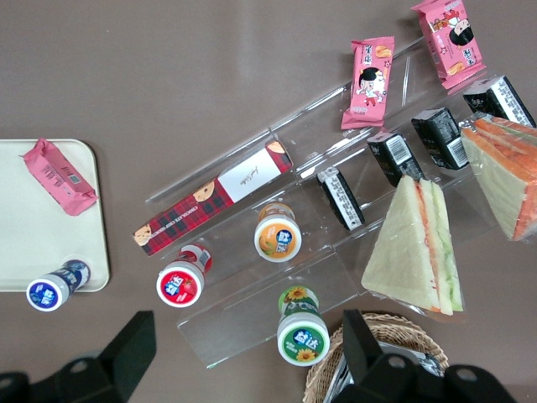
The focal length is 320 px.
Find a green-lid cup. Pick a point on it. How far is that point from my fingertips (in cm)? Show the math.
Where the fingertips would meet: at (251, 313), depth ≈ 15.5 cm
Green-lid cup: at (302, 338), depth ≈ 33.4 cm
Ahead = object depth - fingertip depth = 33.4 - 15.5 = 17.9 cm
Right of the fingertips ≈ 4.1 cm
Down from the fingertips ≈ 8.9 cm
Straight-line distance = √(ahead² + right² + down²) = √(17.9² + 4.1² + 8.9²) = 20.4 cm
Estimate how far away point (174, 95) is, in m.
0.508
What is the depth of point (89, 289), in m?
0.577
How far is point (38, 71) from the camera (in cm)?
50.2
